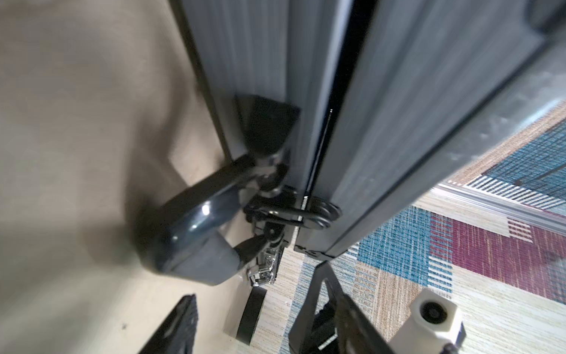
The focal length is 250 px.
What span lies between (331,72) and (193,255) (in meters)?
0.08

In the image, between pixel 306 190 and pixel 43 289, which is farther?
pixel 306 190

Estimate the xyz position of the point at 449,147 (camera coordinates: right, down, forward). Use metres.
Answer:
(0.049, -0.009, 0.078)

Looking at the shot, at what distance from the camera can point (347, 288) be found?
2.367ft

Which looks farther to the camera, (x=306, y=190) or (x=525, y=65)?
(x=306, y=190)

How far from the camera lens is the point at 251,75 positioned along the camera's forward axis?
3.06 inches

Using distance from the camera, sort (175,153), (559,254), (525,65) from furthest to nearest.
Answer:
(559,254)
(175,153)
(525,65)

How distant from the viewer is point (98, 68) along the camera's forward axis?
55 mm

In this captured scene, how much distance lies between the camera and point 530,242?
0.76m

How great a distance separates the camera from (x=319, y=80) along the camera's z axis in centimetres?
7.1

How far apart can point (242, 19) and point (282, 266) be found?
731mm

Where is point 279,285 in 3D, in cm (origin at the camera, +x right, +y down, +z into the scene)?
(-1.6, 27.9, 71.7)

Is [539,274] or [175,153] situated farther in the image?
[539,274]

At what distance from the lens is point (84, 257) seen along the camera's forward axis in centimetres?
7.1

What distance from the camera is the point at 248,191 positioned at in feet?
0.31

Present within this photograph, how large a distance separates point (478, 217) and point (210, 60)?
94.5 cm

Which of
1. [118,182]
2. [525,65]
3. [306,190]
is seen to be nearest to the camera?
[525,65]

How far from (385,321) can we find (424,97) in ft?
2.49

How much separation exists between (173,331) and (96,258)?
3.2 cm

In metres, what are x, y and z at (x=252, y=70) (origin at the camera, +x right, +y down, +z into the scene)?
(-0.010, -0.031, 0.076)

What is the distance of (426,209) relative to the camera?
81.0 cm

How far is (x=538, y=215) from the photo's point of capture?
0.77 metres

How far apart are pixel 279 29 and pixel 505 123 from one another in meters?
0.06
